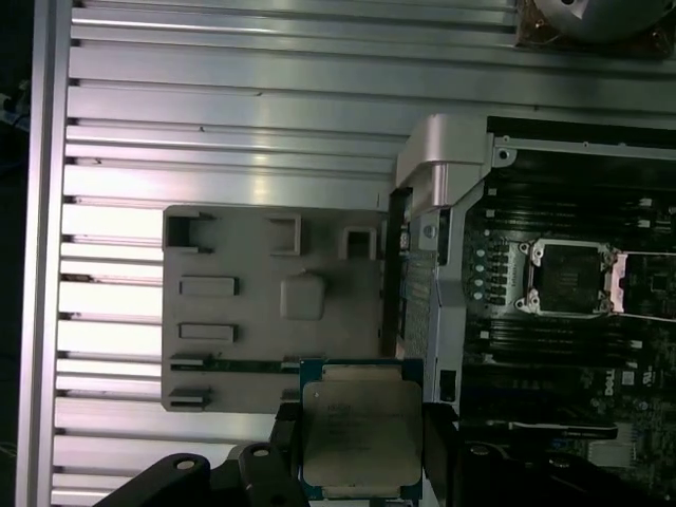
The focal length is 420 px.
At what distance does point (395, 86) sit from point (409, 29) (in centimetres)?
6.1

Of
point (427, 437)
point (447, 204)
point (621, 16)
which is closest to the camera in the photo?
point (427, 437)

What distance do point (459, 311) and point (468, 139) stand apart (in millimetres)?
105

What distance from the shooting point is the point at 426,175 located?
292 mm

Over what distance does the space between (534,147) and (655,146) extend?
2.99 inches

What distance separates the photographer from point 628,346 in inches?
16.02

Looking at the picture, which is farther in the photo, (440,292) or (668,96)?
(668,96)

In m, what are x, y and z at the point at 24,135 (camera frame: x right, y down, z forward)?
(-0.888, -0.354, 1.179)

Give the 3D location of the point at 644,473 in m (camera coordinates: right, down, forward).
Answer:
(0.309, 0.214, 0.415)

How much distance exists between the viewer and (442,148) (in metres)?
0.258

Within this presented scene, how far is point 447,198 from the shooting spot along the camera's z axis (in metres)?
0.261

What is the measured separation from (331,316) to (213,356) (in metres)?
0.124

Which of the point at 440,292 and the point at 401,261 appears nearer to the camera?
the point at 440,292

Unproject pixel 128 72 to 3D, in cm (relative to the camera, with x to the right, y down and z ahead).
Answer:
(-21.1, -19.0, 42.1)

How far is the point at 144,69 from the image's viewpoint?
0.421 meters

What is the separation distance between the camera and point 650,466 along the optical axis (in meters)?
0.414

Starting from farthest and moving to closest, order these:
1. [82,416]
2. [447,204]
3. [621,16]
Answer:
[82,416]
[621,16]
[447,204]

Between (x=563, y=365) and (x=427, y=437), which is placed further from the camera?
(x=563, y=365)

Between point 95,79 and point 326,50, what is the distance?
237 millimetres

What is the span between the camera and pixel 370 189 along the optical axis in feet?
1.393

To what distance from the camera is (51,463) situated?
425mm

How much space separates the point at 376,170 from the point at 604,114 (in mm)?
246

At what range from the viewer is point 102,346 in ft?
1.393
